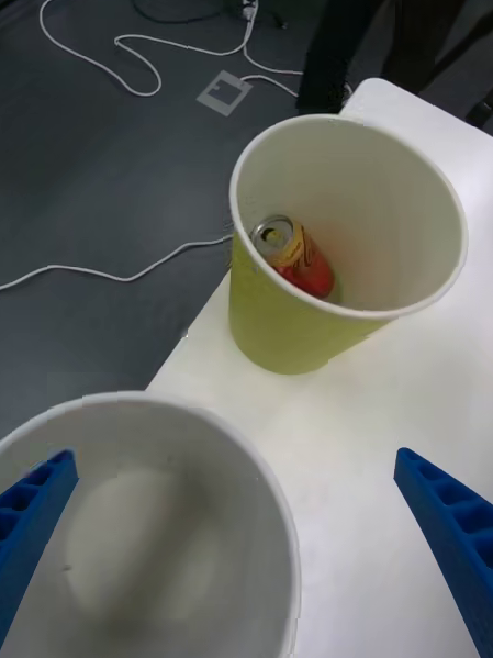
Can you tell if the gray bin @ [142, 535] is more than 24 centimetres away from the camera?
yep
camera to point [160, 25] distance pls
about 191.5 centimetres
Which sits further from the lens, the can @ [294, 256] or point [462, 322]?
point [462, 322]
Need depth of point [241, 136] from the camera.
about 171.5 centimetres
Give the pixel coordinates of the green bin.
[273, 338]
